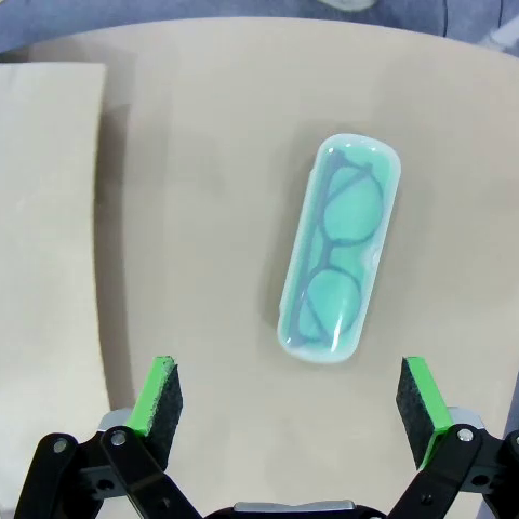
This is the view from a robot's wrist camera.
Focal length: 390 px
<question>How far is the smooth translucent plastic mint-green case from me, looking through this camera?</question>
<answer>26.6 centimeters.</answer>
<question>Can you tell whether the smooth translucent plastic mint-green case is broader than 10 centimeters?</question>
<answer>No.</answer>
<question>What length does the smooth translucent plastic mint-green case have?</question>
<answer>16.5 centimeters.</answer>
